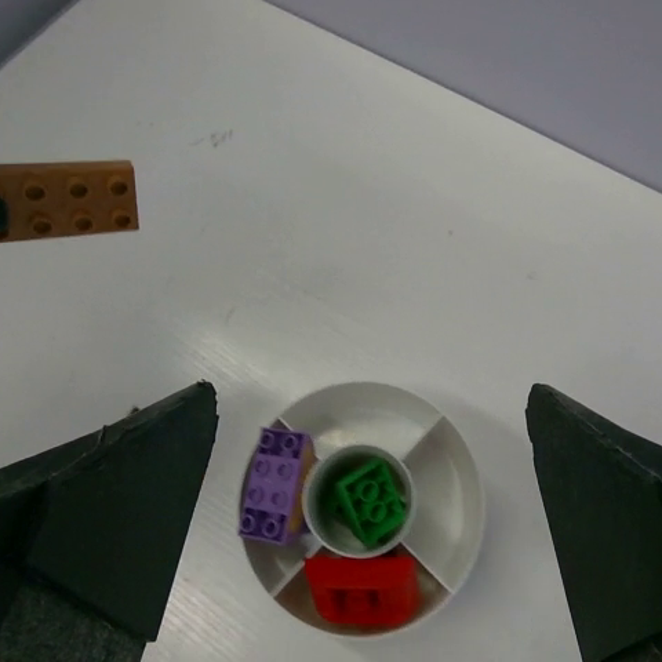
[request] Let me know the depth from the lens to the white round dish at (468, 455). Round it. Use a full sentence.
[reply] From the viewpoint of this photo, the white round dish at (468, 455) is 34 cm away.
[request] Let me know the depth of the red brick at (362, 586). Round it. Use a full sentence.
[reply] From the viewpoint of this photo, the red brick at (362, 586) is 29 cm away.
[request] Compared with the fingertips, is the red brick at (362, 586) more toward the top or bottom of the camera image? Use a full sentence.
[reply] The red brick at (362, 586) is closer to the bottom edge than the fingertips.
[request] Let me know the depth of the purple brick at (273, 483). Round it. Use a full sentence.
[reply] From the viewpoint of this photo, the purple brick at (273, 483) is 31 cm away.
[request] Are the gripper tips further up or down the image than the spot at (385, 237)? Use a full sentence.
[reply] The gripper tips are further down in the image.
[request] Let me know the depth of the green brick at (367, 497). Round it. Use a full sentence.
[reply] From the viewpoint of this photo, the green brick at (367, 497) is 34 cm away.
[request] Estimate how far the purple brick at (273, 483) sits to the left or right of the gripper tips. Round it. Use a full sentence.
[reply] In the left-right direction, the purple brick at (273, 483) is displaced from the claw by 6 cm left.
